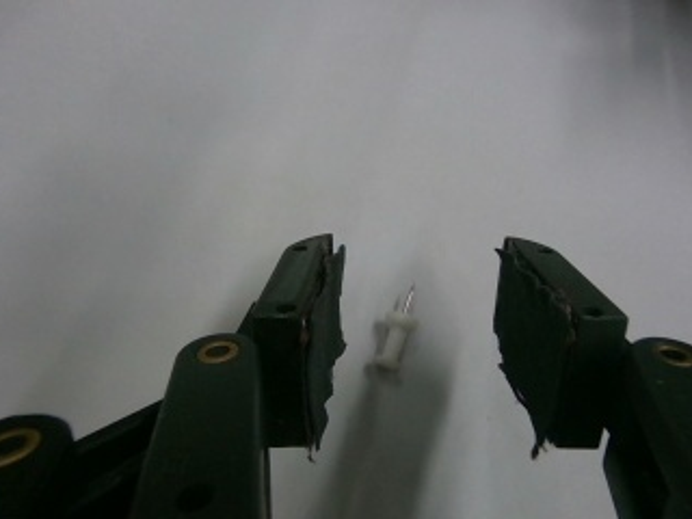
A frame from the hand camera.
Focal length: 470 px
From the camera, how far is the surface at (597, 273)? I need it in cm. Leave out the unit.
15
which is nearer, the surface at (589, 316) or the small white pushpin at pixel (392, 336)
surface at (589, 316)
I want to know how far the surface at (297, 215) is from the camera. I need it in cm. Leave out the unit.
13
If you measured from the camera, would the surface at (414, 457) or the surface at (169, 50) be closer?
surface at (414, 457)
